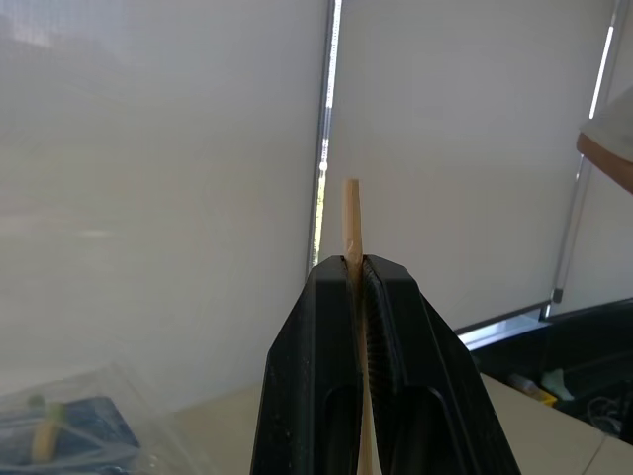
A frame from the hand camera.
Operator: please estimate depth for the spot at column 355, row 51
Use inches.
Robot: 25.7in
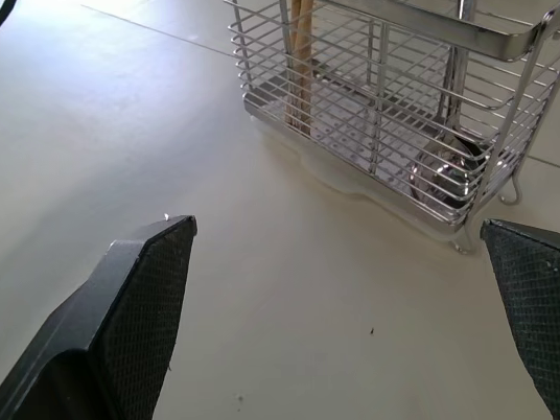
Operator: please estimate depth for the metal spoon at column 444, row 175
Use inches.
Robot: 10.4in
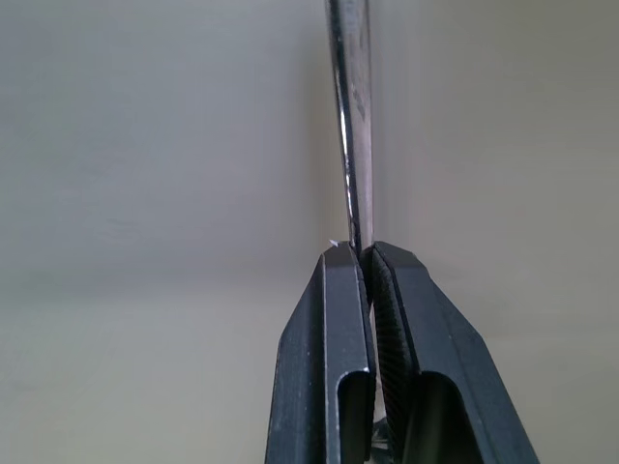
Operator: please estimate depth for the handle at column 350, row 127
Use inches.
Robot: 4.0in
